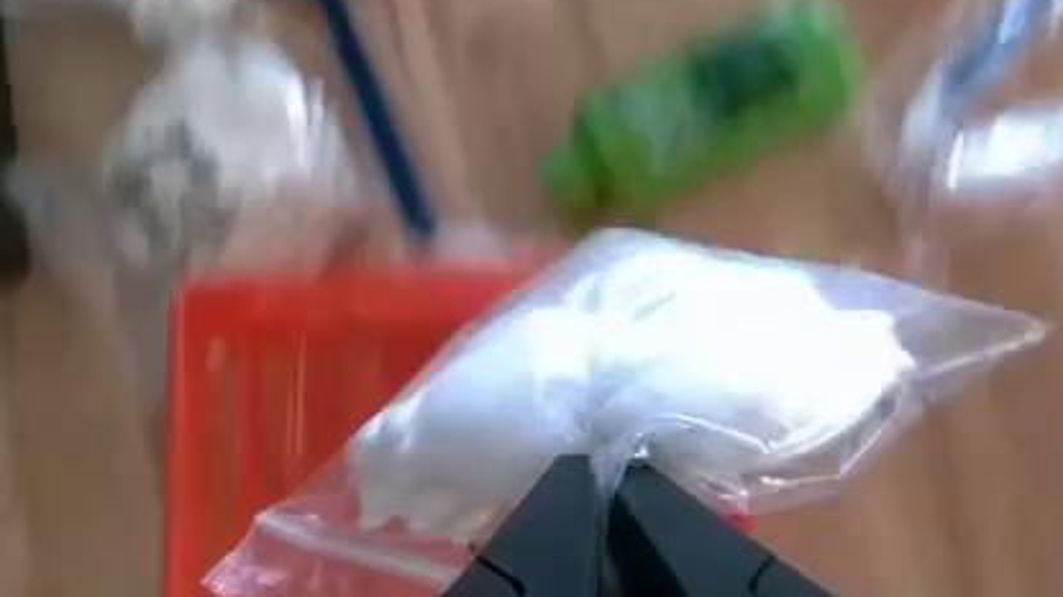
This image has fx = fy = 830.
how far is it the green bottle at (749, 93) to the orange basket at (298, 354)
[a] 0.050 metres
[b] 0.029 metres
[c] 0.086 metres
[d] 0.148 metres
d
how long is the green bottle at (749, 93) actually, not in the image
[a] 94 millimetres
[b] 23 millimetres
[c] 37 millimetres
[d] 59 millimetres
a
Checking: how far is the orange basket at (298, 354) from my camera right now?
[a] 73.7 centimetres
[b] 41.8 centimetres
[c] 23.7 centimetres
c
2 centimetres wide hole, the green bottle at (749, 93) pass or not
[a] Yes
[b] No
b
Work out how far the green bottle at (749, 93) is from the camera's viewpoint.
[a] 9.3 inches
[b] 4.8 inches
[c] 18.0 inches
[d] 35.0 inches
a
